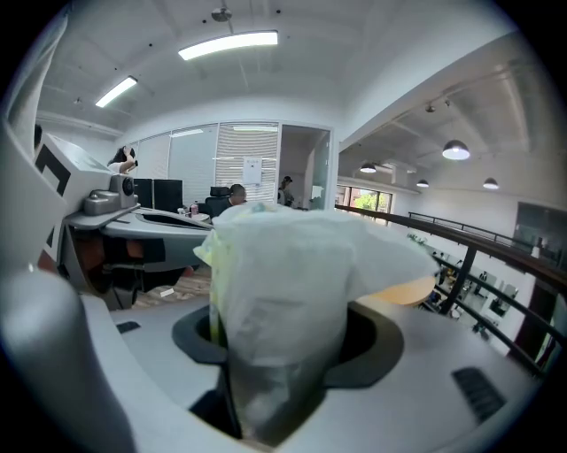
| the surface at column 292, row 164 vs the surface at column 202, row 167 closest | The surface at column 202, row 167 |
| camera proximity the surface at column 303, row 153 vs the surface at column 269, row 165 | The surface at column 269, row 165 |
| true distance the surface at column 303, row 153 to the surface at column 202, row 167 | 3.02 meters |
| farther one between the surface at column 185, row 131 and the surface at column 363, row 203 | The surface at column 363, row 203 |
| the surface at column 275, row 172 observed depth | 1.91 meters |
